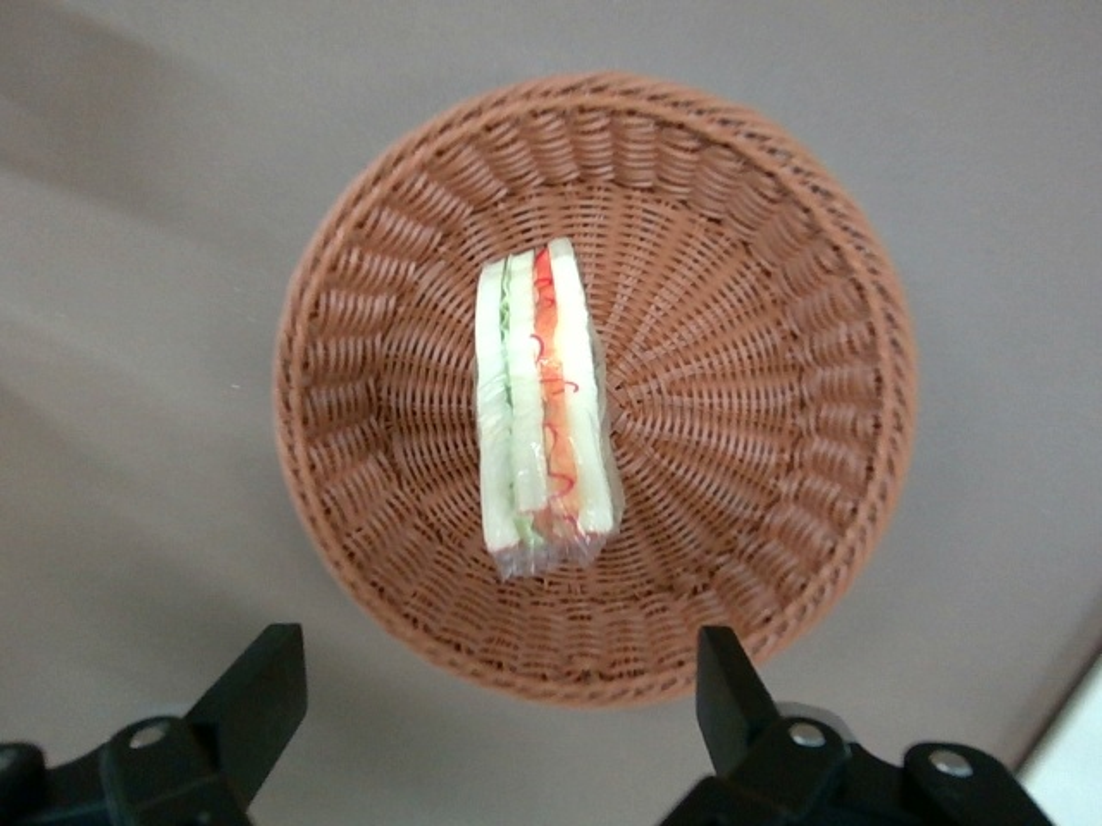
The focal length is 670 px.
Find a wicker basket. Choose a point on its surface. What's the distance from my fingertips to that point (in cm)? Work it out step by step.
Where the fingertips would meet: at (506, 635), depth ≈ 16.3 cm
Wicker basket: at (748, 302), depth ≈ 33.1 cm
Forward = object depth − fingertip depth = 33.1 − 16.3 = 16.8 cm
Right of the fingertips ≈ 10.7 cm
Down from the fingertips ≈ -11.2 cm
Distance = √(forward² + right² + down²) = √(16.8² + 10.7² + (-11.2)²) = 22.9 cm
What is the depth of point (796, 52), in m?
0.33
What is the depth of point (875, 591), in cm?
36.9
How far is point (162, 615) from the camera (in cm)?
39.6
